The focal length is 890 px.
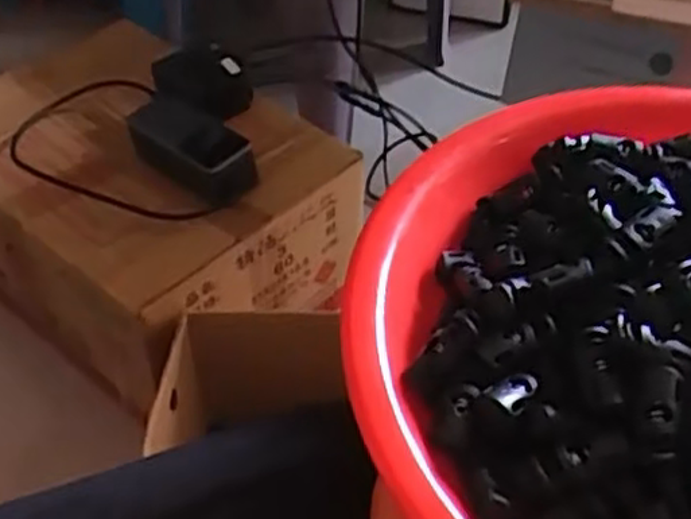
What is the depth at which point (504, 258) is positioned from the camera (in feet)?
1.042

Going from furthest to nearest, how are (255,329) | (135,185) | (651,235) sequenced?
1. (135,185)
2. (255,329)
3. (651,235)

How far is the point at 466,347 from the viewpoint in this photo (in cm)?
28.3

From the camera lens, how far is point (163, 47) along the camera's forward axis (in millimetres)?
939

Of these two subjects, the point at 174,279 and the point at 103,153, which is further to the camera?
the point at 103,153

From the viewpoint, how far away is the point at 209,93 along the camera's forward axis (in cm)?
86.2

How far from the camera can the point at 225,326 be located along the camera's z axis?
74.0 centimetres

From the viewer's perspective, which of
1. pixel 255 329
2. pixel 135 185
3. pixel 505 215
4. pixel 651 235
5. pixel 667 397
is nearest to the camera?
pixel 667 397

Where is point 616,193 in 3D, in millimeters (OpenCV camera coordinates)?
(97, -24, 315)

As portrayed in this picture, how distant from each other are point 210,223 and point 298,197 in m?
0.087

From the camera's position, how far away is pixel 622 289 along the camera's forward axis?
0.942ft

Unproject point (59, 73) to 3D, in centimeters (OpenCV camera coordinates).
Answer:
(-30.9, -20.2, 96.0)

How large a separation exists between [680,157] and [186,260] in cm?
49.6

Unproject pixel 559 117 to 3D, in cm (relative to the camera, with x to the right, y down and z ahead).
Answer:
(9.2, -6.1, 37.6)

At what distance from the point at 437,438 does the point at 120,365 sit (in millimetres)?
576

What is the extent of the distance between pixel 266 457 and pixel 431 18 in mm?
1183

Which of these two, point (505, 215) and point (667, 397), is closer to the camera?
point (667, 397)

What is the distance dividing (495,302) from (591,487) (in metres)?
0.067

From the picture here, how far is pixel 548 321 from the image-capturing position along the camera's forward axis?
287 mm

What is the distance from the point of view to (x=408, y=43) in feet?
4.727

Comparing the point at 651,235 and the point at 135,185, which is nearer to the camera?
the point at 651,235

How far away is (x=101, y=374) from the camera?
0.837 m

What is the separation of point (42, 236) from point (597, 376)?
2.054 feet
